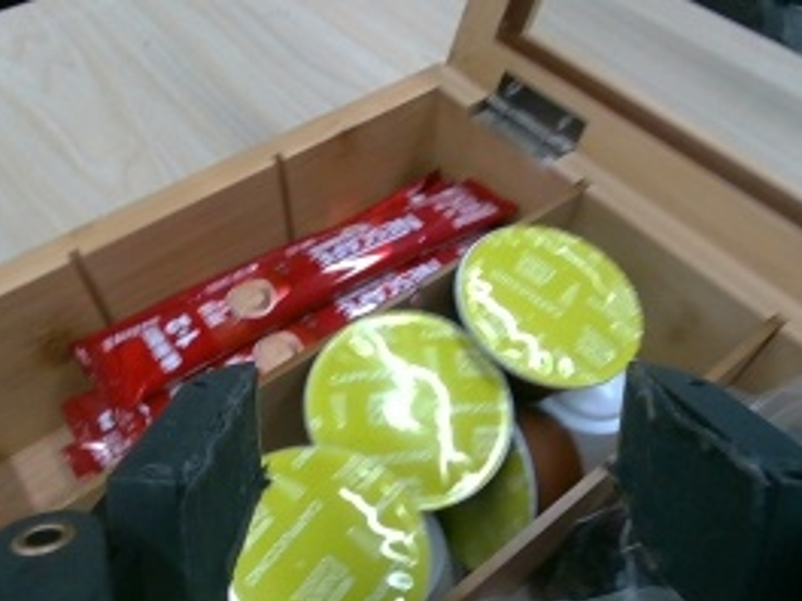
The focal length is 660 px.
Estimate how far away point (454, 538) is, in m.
0.179
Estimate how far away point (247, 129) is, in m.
0.340
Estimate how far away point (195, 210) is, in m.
0.204
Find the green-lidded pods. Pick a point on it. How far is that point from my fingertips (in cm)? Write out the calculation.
Where the fingertips would meet: at (433, 402), depth ~ 11.2 cm
Green-lidded pods: at (408, 405), depth ~ 16.5 cm
Ahead = object depth - fingertip depth = 16.5 - 11.2 = 5.3 cm
Right of the fingertips ~ -0.2 cm
Down from the fingertips ~ 0.4 cm
Total distance = sqrt(ahead**2 + right**2 + down**2) = sqrt(5.3**2 + (-0.2)**2 + 0.4**2) = 5.3 cm
